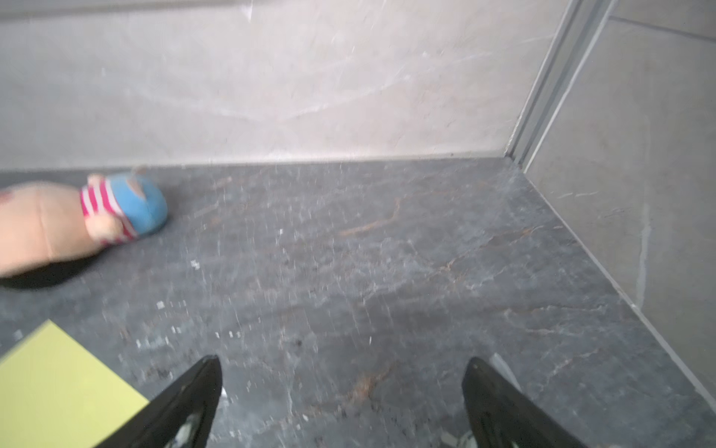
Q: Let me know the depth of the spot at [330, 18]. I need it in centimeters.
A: About 35.4 cm.
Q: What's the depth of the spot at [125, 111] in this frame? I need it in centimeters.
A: Depth: 43.7 cm.
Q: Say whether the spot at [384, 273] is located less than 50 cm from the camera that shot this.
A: yes
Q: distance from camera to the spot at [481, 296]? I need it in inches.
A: I'd say 10.4 in.
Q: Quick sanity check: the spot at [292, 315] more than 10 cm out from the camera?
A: yes
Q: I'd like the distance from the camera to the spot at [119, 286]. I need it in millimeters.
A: It's about 291 mm away.
